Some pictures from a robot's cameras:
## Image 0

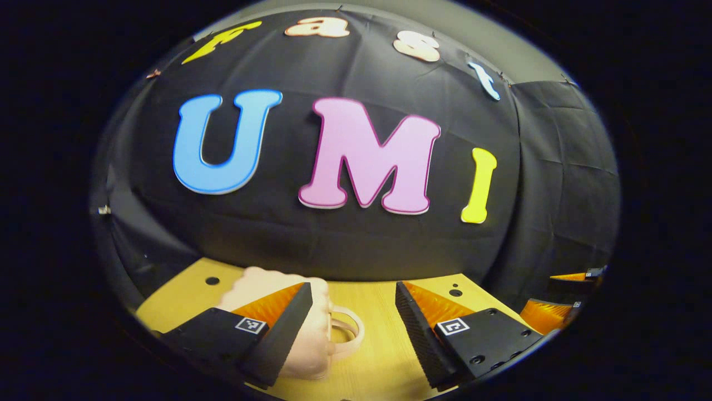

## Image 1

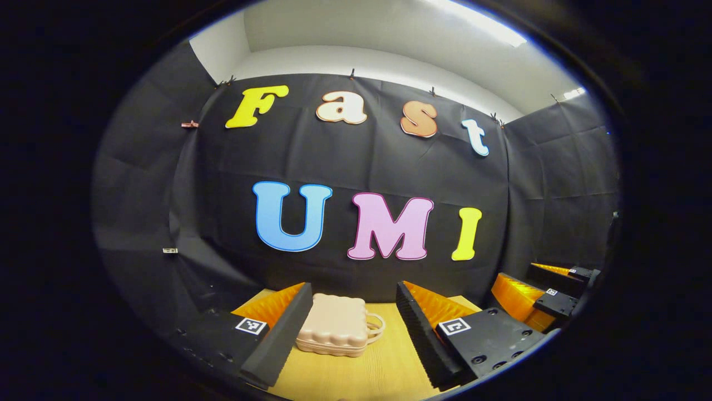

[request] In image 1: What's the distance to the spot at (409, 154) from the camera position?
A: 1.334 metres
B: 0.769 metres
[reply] B: 0.769 metres
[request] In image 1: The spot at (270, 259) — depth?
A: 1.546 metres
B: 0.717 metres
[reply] B: 0.717 metres
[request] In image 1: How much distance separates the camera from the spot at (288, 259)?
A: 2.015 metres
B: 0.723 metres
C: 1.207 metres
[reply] B: 0.723 metres
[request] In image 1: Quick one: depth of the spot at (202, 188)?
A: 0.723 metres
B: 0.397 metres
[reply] A: 0.723 metres
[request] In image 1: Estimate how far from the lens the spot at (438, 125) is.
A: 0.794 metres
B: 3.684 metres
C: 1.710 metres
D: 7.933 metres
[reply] A: 0.794 metres
